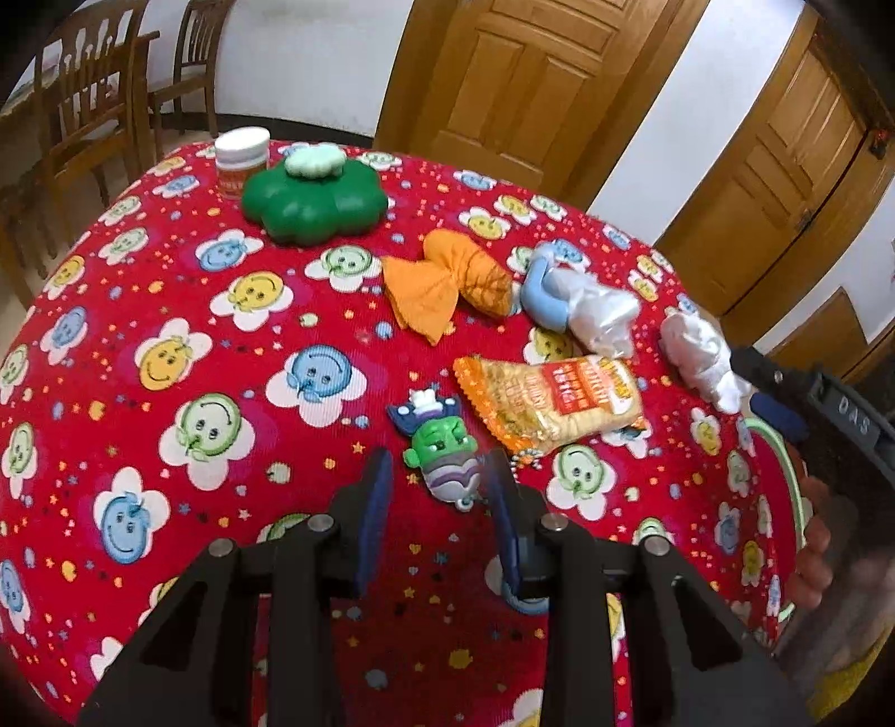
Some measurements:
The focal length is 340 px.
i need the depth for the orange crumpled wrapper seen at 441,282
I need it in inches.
Depth: 6.4 in.

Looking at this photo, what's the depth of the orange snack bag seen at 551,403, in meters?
I'd estimate 0.138 m.

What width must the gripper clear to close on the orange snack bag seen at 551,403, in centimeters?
Just about 3.9 cm.

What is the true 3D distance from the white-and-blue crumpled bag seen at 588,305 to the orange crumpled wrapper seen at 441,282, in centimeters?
The distance is about 7.3 cm.

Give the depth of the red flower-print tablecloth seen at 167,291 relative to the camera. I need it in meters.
Approximately 0.133 m.

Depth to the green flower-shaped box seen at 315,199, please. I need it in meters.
Close to 0.169 m.

